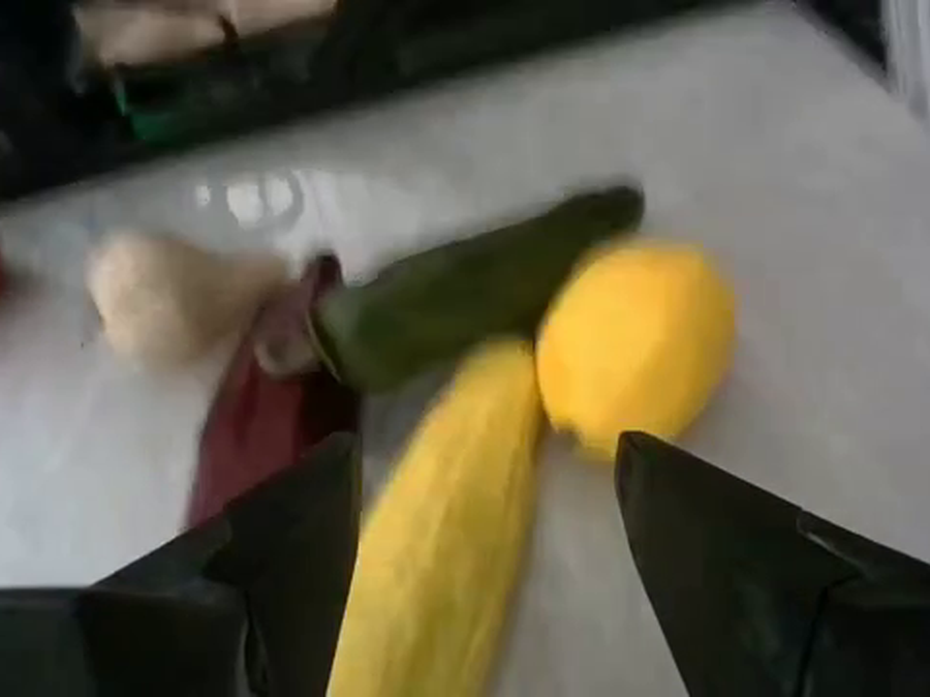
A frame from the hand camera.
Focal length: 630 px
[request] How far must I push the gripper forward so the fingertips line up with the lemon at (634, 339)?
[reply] Looking down the gripper's axis, the fingertips are behind the lemon at (634, 339) by 4.9 centimeters.
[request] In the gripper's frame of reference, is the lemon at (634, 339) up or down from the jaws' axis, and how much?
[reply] According to the wrist camera, the lemon at (634, 339) sits relative to the claw's center line at 0.6 centimeters up.
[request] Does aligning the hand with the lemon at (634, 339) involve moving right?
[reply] Yes
